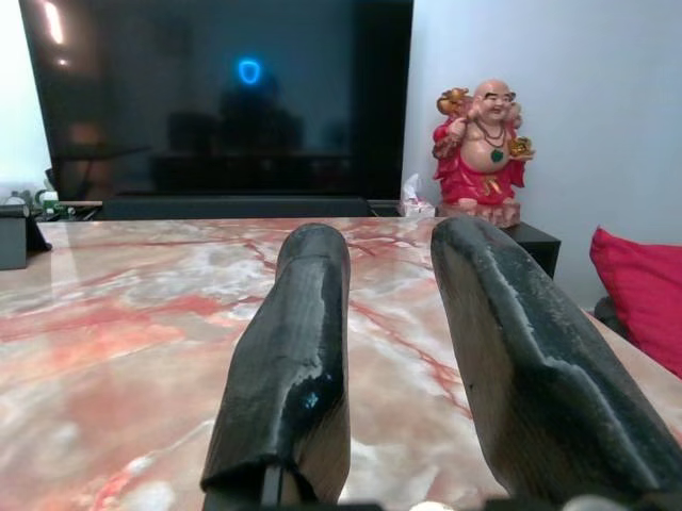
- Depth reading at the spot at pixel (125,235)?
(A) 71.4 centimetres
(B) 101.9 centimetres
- A
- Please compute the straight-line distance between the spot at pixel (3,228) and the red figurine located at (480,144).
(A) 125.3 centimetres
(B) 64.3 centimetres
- A
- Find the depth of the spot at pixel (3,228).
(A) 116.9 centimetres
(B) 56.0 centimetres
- B
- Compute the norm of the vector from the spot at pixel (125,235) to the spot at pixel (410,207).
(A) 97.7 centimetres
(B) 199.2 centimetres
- A
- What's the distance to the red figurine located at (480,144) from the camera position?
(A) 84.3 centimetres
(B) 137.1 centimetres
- B
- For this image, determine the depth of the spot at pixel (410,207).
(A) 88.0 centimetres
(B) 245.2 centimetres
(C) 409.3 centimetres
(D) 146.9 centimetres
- D
